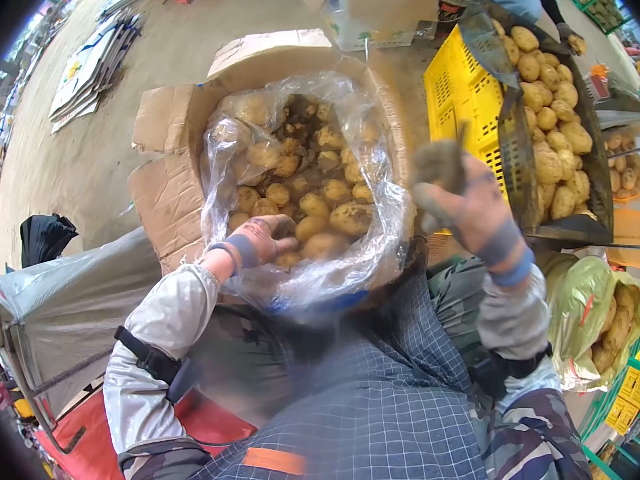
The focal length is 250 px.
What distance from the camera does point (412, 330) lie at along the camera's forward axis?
16.42 inches

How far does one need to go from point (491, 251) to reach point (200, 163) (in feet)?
1.81

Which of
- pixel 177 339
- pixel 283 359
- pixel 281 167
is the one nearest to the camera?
pixel 177 339

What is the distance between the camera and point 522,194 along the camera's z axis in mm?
306

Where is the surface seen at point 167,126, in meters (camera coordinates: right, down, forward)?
(-0.325, -0.240, 0.408)

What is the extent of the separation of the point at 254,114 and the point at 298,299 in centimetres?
38.8

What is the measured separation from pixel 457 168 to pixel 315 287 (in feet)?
0.87

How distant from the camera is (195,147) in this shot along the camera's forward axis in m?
0.48

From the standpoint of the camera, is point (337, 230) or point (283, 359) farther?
point (337, 230)

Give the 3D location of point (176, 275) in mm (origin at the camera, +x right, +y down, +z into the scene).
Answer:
(-194, 46, 290)

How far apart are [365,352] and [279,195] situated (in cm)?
37.8

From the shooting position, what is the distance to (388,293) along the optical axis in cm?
63.6

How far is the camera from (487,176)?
17.6cm

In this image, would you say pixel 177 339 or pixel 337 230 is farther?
pixel 337 230

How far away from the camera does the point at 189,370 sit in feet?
0.86

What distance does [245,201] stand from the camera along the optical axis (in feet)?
1.85

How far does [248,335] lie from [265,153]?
35.9cm

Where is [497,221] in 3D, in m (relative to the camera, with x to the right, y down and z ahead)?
(0.148, -0.017, 0.167)

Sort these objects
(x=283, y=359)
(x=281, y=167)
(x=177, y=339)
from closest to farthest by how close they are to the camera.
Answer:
(x=177, y=339)
(x=283, y=359)
(x=281, y=167)

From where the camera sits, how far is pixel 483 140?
439 millimetres

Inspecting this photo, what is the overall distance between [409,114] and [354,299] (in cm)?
79.1

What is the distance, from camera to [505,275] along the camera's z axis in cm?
17.7
